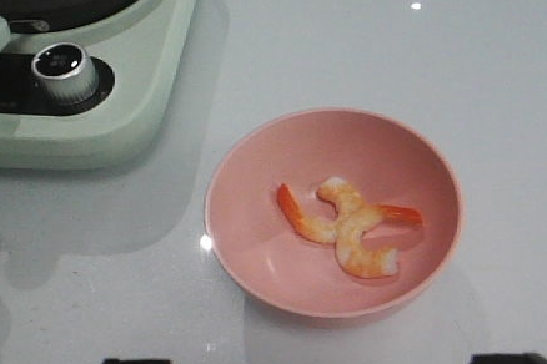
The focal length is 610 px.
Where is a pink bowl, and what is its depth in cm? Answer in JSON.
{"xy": [291, 272], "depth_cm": 35.5}
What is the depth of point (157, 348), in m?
0.343
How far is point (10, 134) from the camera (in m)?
0.354
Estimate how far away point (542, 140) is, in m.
0.416
